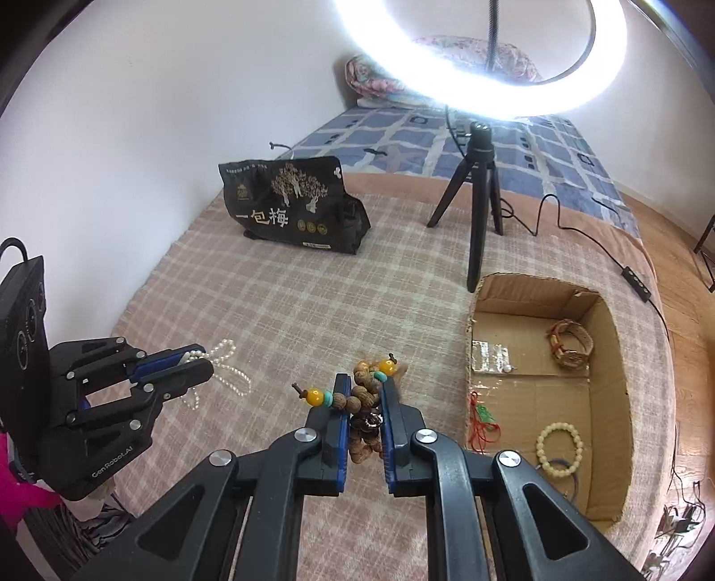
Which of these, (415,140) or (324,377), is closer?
(324,377)

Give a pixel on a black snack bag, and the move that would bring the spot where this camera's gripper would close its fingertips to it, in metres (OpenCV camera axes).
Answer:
(295, 206), offset (-0.093, -0.187, 0.242)

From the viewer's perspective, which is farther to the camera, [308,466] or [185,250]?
[185,250]

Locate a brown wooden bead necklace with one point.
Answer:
[362,398]

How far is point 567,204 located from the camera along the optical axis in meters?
0.426

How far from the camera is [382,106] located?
2.857 feet

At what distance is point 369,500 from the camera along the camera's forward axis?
0.215m

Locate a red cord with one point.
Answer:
(483, 420)

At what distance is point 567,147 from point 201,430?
3.941 ft

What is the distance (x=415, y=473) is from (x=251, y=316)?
1.113 ft

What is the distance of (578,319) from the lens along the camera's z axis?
0.263 m

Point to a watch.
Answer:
(574, 344)

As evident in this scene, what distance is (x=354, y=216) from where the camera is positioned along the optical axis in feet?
1.192

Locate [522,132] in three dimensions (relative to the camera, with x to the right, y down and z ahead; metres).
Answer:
(0.551, -0.598, 0.662)

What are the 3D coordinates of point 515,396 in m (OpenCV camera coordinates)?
(0.162, 0.089, 0.241)

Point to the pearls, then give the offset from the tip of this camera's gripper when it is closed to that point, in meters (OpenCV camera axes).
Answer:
(228, 362), offset (-0.170, 0.031, 0.193)

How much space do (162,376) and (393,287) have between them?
28.1cm

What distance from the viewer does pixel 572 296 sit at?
24.5cm

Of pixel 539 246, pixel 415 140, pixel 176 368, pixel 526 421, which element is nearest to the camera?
pixel 176 368

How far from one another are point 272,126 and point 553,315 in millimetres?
835

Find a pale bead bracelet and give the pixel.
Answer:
(559, 447)

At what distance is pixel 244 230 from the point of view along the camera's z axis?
0.478 meters

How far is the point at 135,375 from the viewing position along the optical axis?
131 millimetres
